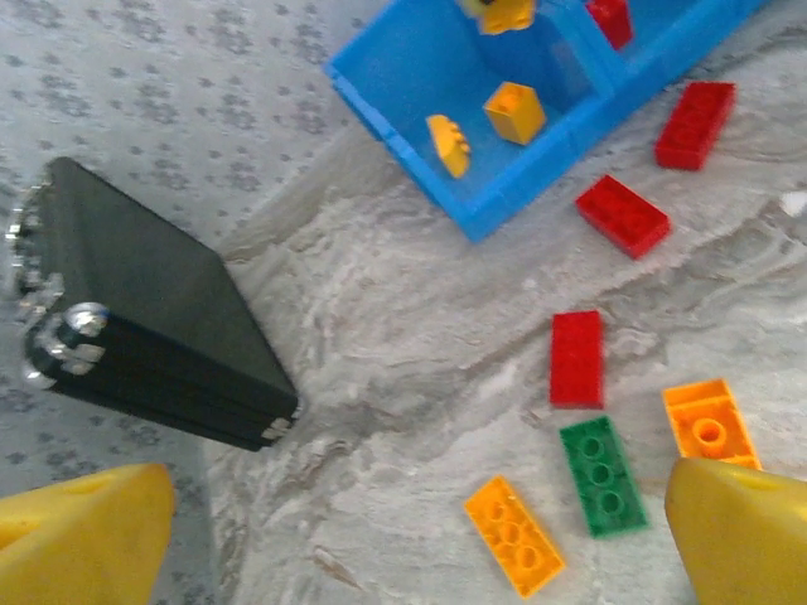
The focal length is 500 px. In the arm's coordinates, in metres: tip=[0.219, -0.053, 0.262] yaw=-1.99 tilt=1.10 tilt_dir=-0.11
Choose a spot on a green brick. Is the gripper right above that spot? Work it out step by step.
Green brick: pixel (598, 463)
Spot straight below the gripper: (645, 573)
Offset right in the picture ≈ -0.010 m
Offset up in the picture ≈ 0.056 m
Picture right, in the arm's axes = (cos(yaw), sin(yaw)) = (cos(-1.99), sin(-1.99)) = (-0.407, -0.913)
Picture up, in the arm's axes = (-sin(yaw), cos(yaw)) = (0.913, -0.407)
Move = offset right × picture right + offset up × picture up = -0.010 × (-0.407, -0.913) + 0.056 × (0.913, -0.407) = (0.055, -0.014) m
Target = tip + move = (0.219, -0.053) + (0.055, -0.014) = (0.274, -0.067) m
Distance to move = √(0.055² + (-0.014)²) = 0.057 m
Lined up (within 0.02 m)? 0.057 ≥ 0.02, so no
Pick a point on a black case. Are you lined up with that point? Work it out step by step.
Black case: pixel (141, 328)
Spot straight below the gripper: (645, 573)
Offset right in the picture ≈ -0.246 m
Offset up in the picture ≈ 0.136 m
Picture right, in the arm's axes = (cos(yaw), sin(yaw)) = (cos(-1.99), sin(-1.99)) = (-0.407, -0.913)
Picture up, in the arm's axes = (-sin(yaw), cos(yaw)) = (0.913, -0.407)
Move = offset right × picture right + offset up × picture up = -0.246 × (-0.407, -0.913) + 0.136 × (0.913, -0.407) = (0.224, 0.169) m
Target = tip + move = (0.219, -0.053) + (0.224, 0.169) = (0.443, 0.116) m
Distance to move = √(0.224² + 0.169²) = 0.281 m
Lined up (within 0.02 m)? 0.281 ≥ 0.02, so no
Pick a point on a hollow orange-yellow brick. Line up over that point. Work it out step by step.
Hollow orange-yellow brick: pixel (527, 557)
Spot straight below the gripper: (645, 573)
Offset right in the picture ≈ -0.060 m
Offset up in the picture ≈ 0.009 m
Picture right, in the arm's axes = (cos(yaw), sin(yaw)) = (cos(-1.99), sin(-1.99)) = (-0.407, -0.913)
Picture up, in the arm's axes = (-sin(yaw), cos(yaw)) = (0.913, -0.407)
Move = offset right × picture right + offset up × picture up = -0.060 × (-0.407, -0.913) + 0.009 × (0.913, -0.407) = (0.033, 0.051) m
Target = tip + move = (0.219, -0.053) + (0.033, 0.051) = (0.252, -0.002) m
Distance to move = √(0.033² + 0.051²) = 0.061 m
Lined up before moving (within 0.02 m)? 0.061 ≥ 0.02, so no
